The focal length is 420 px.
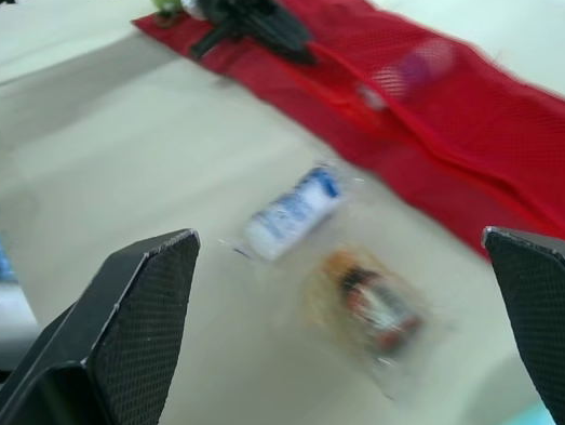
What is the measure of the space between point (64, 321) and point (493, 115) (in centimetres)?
32.6

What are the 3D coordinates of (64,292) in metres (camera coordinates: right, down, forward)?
(-0.128, 0.047, 0.249)

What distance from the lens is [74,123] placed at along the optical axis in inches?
13.42

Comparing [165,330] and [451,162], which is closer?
[165,330]

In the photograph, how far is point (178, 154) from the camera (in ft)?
1.030

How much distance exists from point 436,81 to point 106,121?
26.7 centimetres

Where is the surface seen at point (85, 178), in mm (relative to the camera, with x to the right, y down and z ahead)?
(-139, -24, 303)

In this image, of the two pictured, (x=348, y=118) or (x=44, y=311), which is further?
(x=348, y=118)

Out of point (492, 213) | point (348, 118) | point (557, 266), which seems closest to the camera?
point (557, 266)

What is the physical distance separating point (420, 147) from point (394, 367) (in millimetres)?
153

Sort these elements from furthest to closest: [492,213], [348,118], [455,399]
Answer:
1. [348,118]
2. [492,213]
3. [455,399]

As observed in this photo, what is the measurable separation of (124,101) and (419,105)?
23.9 cm

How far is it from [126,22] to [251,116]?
200mm

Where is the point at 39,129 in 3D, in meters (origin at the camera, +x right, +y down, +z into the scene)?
(-0.192, -0.066, 0.339)

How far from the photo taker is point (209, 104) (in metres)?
0.348

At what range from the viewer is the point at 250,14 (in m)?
0.337

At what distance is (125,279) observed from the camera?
70 millimetres

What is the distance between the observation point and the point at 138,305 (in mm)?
69

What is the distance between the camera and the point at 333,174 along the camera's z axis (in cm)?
29.6

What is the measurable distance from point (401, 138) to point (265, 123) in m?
0.104

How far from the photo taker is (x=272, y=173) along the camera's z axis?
11.72 inches

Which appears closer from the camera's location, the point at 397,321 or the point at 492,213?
the point at 397,321

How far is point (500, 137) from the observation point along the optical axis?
297 mm
